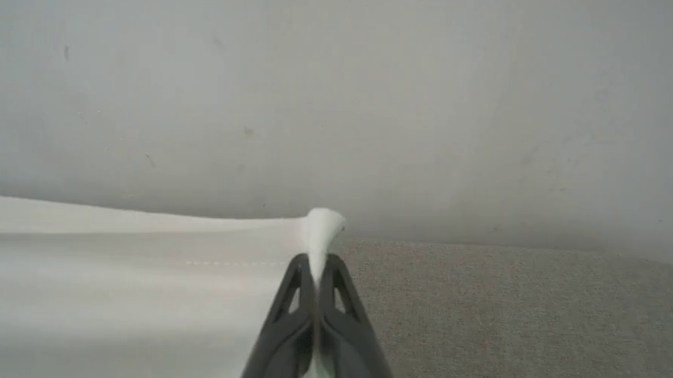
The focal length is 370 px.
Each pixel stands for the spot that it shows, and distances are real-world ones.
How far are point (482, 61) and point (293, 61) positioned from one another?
147mm

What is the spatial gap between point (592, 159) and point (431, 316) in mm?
218

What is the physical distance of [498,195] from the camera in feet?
1.30

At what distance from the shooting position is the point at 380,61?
30.1 centimetres

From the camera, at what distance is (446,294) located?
0.30 m

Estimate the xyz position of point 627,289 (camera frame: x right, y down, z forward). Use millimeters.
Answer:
(247, 86, 315)

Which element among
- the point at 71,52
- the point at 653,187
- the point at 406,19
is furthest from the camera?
the point at 653,187

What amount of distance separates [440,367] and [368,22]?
0.25m

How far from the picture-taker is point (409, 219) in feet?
1.44

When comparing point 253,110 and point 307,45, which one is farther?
point 253,110

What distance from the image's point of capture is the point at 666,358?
0.27m

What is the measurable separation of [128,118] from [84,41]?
79 millimetres

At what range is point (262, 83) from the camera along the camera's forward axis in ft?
1.06

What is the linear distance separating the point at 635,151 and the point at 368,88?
247 millimetres

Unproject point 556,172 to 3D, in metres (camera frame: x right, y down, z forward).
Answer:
(0.212, -0.016, 0.367)

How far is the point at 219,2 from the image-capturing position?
27.8cm

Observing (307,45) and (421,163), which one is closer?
(307,45)

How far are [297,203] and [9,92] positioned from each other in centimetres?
31.5

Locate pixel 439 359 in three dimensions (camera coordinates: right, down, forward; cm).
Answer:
(7.2, 12.0, 25.4)

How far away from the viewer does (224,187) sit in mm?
427

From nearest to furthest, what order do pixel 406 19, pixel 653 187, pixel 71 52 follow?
pixel 406 19, pixel 71 52, pixel 653 187

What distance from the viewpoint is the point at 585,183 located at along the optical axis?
37.5 centimetres
